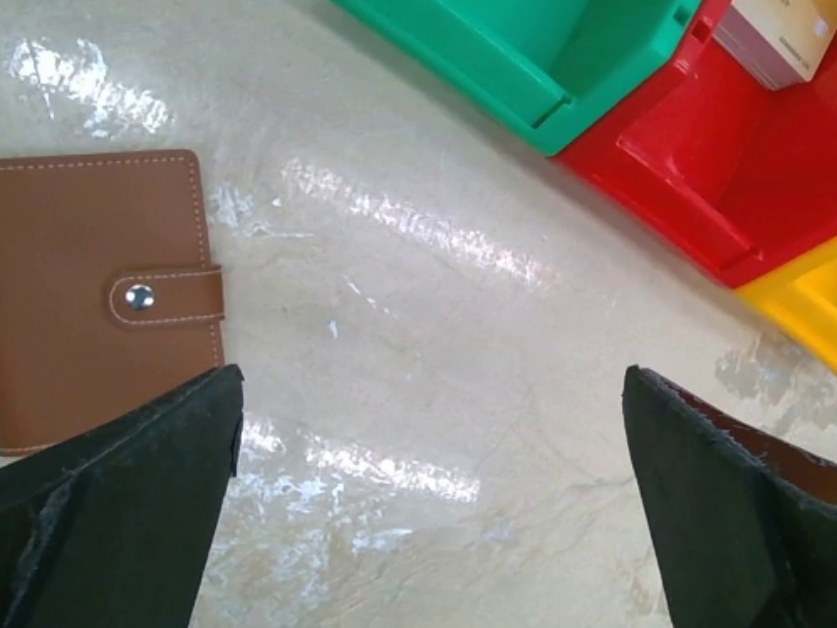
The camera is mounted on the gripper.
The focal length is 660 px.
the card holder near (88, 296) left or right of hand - Left.
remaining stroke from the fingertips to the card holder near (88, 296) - 6.7 cm.
